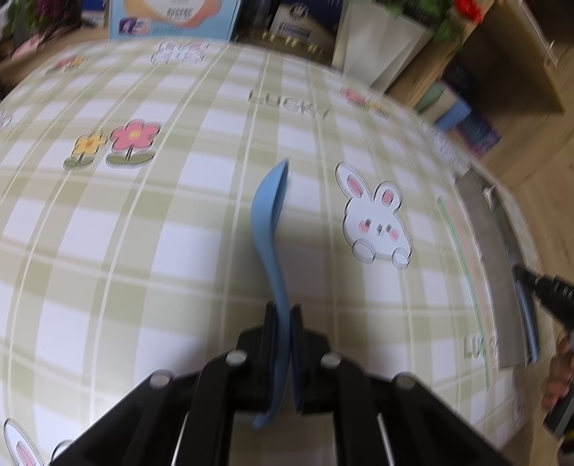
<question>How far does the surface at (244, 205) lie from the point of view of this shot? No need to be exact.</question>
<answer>about 157mm</answer>
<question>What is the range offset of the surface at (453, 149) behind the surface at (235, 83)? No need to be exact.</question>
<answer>about 169mm</answer>
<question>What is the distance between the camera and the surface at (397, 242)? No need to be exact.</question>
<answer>about 190mm</answer>
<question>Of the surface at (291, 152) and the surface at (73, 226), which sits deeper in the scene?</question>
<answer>the surface at (291, 152)</answer>
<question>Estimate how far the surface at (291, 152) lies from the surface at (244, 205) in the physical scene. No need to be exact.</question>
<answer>about 71mm</answer>
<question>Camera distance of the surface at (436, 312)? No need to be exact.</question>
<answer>about 170mm</answer>
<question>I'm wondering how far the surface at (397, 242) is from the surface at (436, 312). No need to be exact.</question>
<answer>about 68mm</answer>
